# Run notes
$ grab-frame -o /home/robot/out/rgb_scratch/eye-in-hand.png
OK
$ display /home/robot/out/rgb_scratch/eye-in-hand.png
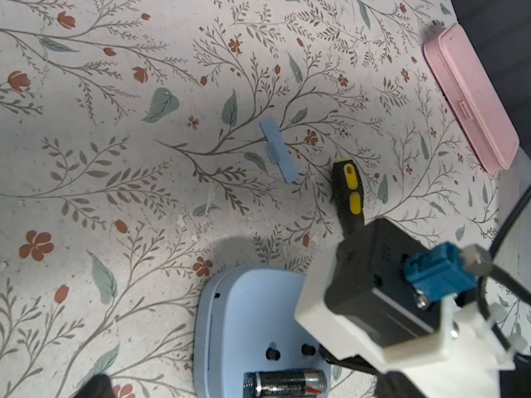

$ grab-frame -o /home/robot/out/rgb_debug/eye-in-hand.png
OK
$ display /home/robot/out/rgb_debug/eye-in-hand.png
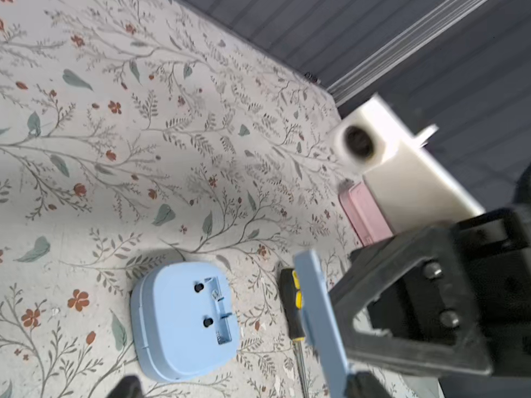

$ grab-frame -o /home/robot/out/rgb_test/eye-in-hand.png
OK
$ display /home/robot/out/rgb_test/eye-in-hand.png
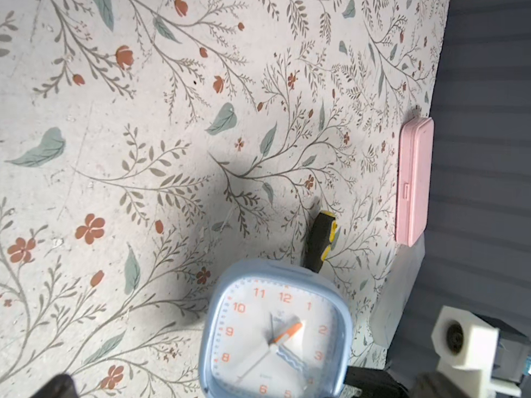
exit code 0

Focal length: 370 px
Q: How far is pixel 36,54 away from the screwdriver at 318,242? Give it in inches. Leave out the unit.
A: 11.9
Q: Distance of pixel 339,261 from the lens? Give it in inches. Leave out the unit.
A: 19.1
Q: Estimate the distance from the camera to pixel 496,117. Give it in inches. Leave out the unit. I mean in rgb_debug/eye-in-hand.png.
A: 28.4
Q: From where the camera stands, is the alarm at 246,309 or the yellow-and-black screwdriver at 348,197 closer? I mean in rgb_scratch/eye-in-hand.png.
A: alarm
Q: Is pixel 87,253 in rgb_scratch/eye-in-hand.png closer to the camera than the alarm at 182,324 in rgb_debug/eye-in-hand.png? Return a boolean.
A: true
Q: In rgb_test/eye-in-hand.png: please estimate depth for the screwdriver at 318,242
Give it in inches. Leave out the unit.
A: 15.5
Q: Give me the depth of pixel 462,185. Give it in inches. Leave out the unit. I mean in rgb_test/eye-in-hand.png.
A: 28.2
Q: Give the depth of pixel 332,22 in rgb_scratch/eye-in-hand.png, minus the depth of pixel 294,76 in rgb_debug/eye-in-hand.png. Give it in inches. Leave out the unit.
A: -14.7
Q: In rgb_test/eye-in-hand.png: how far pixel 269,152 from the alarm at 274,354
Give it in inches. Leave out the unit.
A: 6.2
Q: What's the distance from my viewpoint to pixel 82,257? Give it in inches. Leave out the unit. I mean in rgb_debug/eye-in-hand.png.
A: 11.8
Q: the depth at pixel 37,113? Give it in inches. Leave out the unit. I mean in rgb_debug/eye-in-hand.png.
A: 12.5
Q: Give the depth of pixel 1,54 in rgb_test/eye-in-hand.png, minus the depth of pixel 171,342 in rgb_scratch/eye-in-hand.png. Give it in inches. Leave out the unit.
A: -3.2
